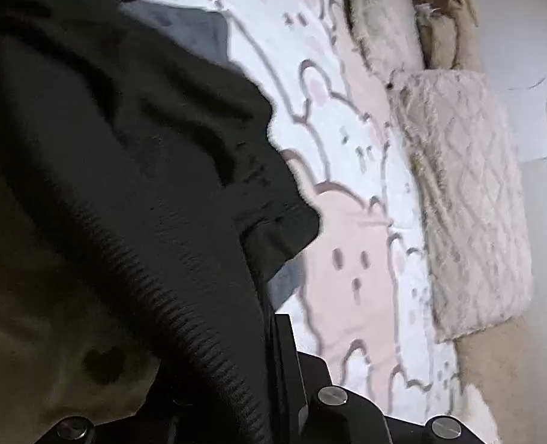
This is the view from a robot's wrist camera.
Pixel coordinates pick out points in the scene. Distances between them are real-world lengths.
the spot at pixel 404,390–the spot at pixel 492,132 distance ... 71.4cm
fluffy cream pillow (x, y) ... 465,202
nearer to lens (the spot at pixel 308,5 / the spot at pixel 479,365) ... the spot at pixel 308,5
